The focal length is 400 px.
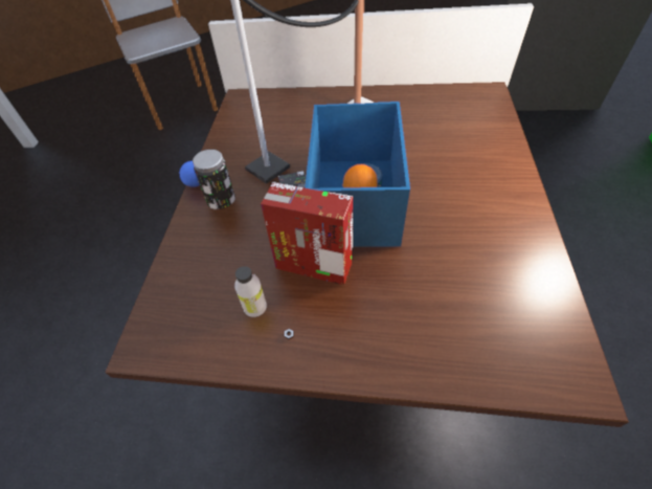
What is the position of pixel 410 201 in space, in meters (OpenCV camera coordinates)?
(0.203, -0.103, 0.990)

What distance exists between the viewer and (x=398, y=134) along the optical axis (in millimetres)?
920

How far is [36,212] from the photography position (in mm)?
2098

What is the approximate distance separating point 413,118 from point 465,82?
255 millimetres

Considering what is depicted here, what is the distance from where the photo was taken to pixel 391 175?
1.048 metres

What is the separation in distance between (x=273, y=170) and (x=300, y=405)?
32.91 inches

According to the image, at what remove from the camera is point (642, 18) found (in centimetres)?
204.0

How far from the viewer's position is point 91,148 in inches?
96.45

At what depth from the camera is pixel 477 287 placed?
0.828 m

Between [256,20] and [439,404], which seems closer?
[439,404]

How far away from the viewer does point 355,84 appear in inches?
46.57

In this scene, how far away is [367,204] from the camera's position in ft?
2.644

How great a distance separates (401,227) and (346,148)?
0.316 m

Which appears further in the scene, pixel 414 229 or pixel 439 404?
pixel 414 229

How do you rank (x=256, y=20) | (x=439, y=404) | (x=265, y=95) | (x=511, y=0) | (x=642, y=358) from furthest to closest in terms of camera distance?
(x=511, y=0) → (x=642, y=358) → (x=265, y=95) → (x=256, y=20) → (x=439, y=404)

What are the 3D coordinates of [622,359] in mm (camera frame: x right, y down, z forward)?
(1028, 402, 1477)

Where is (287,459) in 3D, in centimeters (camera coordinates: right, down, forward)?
(-12.7, 70.0, 129.2)

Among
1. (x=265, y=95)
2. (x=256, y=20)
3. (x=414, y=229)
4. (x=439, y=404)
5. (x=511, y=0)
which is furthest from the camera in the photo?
(x=511, y=0)

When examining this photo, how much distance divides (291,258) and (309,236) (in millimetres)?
95

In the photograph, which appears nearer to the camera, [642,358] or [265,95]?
[265,95]

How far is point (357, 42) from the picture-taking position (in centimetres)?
109.0

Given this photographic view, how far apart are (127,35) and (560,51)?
8.008 feet

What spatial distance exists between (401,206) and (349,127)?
312 mm
